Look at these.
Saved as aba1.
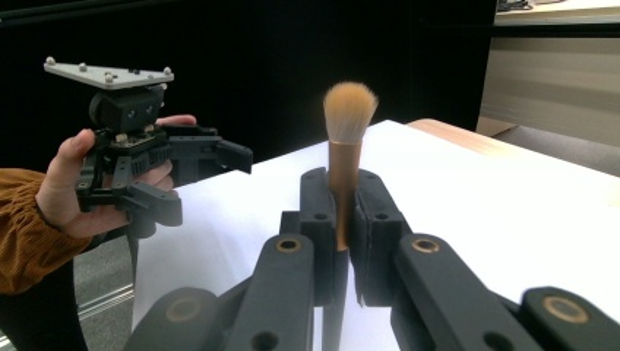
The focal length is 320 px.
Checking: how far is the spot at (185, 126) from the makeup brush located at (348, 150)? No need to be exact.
~27 cm.
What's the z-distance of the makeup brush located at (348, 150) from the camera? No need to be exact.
~9 cm.
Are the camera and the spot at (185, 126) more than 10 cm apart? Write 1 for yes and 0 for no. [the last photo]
1
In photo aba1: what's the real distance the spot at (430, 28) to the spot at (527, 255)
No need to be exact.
~127 cm.
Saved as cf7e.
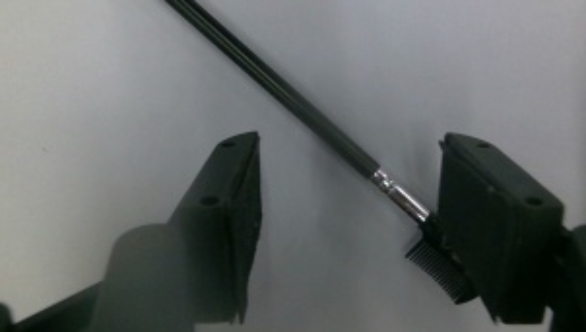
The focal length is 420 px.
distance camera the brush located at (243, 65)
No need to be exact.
~12 cm.
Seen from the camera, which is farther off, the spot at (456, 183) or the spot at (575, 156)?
The spot at (575, 156).
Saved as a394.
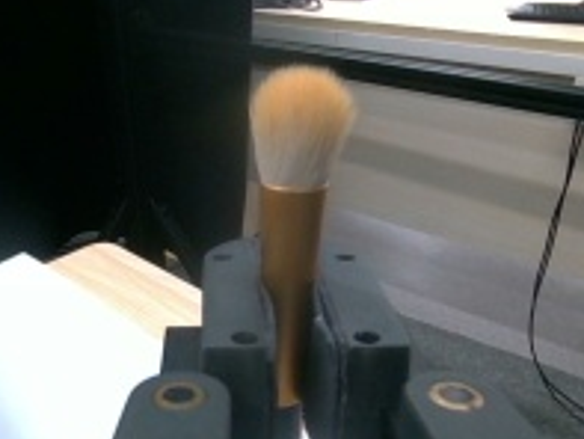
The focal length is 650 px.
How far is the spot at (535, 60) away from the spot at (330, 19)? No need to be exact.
~51 cm.
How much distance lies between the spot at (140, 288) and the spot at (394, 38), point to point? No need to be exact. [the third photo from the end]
~140 cm.
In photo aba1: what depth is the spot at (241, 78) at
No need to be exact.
~119 cm.
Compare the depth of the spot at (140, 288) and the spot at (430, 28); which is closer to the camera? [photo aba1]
The spot at (140, 288).
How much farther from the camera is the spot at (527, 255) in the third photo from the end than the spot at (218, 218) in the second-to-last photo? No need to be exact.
23 cm.
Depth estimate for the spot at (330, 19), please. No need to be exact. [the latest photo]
~157 cm.
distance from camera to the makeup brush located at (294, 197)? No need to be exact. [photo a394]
~9 cm.
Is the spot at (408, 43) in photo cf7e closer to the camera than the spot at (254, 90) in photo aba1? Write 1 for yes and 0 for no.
1
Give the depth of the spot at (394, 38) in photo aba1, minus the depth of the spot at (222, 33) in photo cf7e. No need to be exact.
128 cm.
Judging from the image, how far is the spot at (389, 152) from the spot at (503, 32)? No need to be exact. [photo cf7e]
~5 cm.
